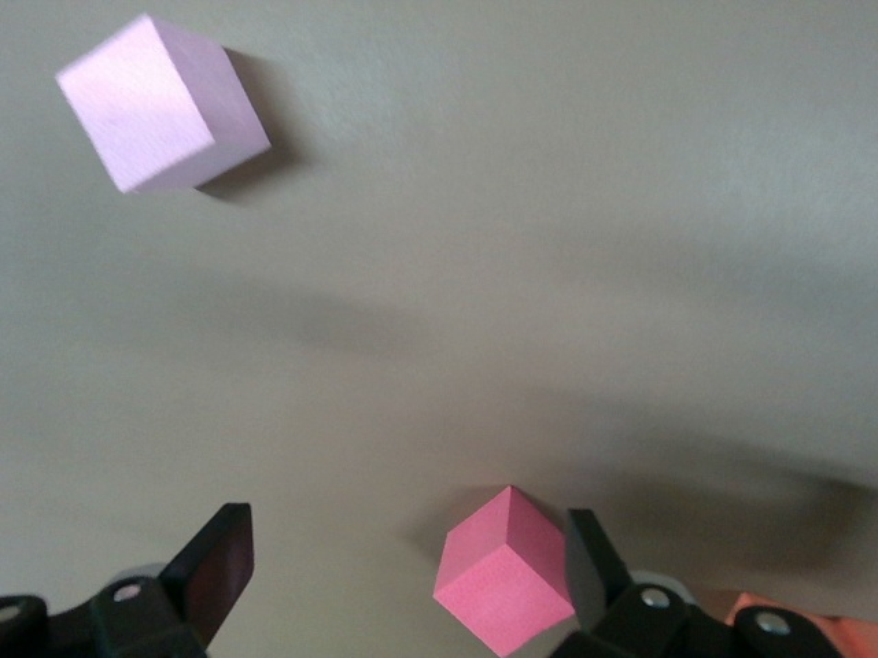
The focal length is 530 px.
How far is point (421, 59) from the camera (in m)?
0.284
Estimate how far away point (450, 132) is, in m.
0.292
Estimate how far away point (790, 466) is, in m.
0.316
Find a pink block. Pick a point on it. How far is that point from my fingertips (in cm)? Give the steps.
Where the fingertips would meet: pixel (409, 535), depth: about 16.4 cm
Pink block: pixel (157, 96), depth: about 24.7 cm
Forward = object depth - fingertip depth = 24.7 - 16.4 = 8.3 cm
Right of the fingertips: about -12.4 cm
Down from the fingertips: about -17.4 cm
Distance = sqrt(forward^2 + right^2 + down^2) = sqrt(8.3^2 + (-12.4)^2 + (-17.4)^2) = 22.9 cm
